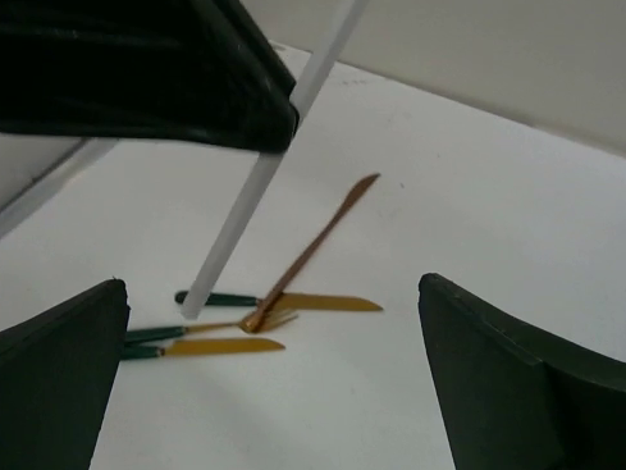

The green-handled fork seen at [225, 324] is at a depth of eighteen inches.
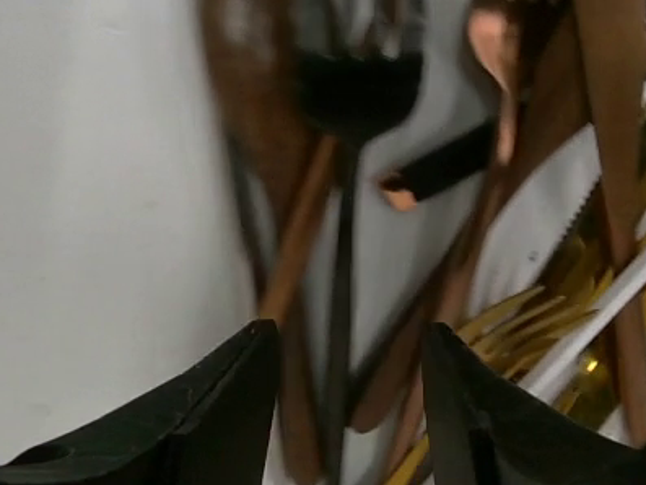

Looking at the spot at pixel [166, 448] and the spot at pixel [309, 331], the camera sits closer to the spot at pixel [166, 448].
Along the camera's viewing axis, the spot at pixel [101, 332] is seven inches out.
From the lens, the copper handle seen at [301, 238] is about seven inches away.
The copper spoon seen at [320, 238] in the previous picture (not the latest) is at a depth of twenty inches.
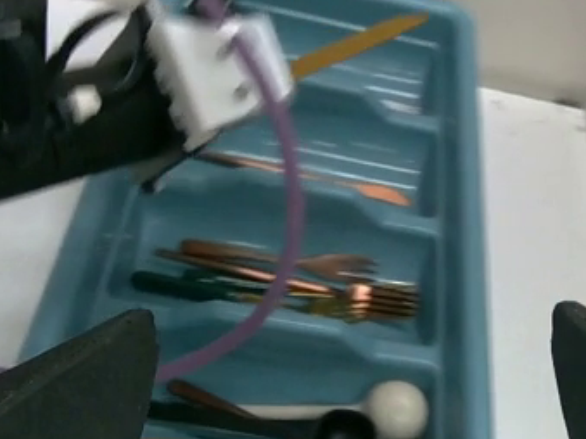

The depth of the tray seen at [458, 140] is twenty-three inches.
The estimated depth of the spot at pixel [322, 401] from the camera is twenty inches.
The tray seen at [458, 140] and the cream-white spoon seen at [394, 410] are ten inches apart.
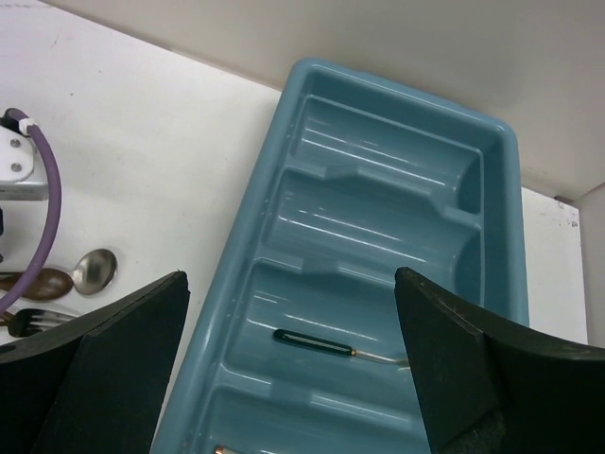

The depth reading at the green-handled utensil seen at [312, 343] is fifteen inches.
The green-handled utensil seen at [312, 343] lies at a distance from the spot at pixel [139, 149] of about twelve inches.
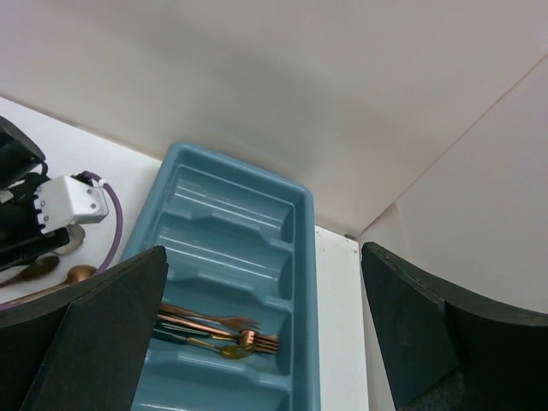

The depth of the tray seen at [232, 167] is twenty-six inches.
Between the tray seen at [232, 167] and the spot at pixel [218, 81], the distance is six inches.
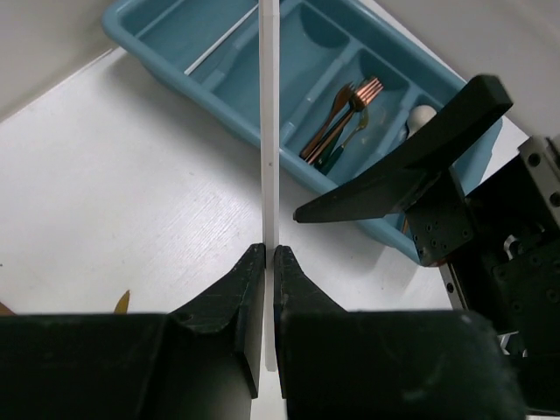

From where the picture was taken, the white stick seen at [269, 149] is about five inches away.
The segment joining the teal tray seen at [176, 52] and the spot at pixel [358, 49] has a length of eleven inches.
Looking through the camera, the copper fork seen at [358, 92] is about twenty-one inches away.
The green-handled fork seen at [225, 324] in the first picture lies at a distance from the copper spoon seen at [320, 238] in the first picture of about five inches.
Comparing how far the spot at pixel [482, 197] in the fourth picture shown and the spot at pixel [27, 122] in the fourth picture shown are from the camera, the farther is the spot at pixel [482, 197] in the fourth picture shown.
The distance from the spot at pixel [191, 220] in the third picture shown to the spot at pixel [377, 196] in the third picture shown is seven inches.
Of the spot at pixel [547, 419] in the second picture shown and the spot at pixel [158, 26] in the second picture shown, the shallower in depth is the spot at pixel [547, 419] in the second picture shown.
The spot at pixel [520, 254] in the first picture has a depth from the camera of eighteen inches.
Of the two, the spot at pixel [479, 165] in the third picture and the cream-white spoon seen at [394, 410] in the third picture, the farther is the spot at pixel [479, 165] in the third picture.
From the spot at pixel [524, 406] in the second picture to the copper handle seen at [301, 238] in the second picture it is three inches.
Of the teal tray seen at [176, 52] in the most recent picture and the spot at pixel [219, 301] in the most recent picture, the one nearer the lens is the spot at pixel [219, 301] in the most recent picture.
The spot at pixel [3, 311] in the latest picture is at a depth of fifteen inches.
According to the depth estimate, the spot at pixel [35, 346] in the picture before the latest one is three inches from the camera.
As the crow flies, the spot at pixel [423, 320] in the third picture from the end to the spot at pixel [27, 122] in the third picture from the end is twelve inches.
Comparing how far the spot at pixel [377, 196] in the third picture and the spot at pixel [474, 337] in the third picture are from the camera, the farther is the spot at pixel [377, 196] in the third picture.
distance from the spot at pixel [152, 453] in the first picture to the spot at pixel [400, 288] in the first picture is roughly ten inches
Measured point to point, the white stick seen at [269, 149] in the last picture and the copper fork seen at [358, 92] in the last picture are nineteen inches apart.
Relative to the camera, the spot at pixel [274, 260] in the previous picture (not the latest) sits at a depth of twenty-five inches.
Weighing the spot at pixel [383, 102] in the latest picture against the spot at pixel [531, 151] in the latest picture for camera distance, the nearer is the spot at pixel [531, 151] in the latest picture.
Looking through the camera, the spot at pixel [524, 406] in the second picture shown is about four inches away.
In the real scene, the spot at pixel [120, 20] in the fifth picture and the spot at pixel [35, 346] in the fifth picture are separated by twenty-three inches, point to point.
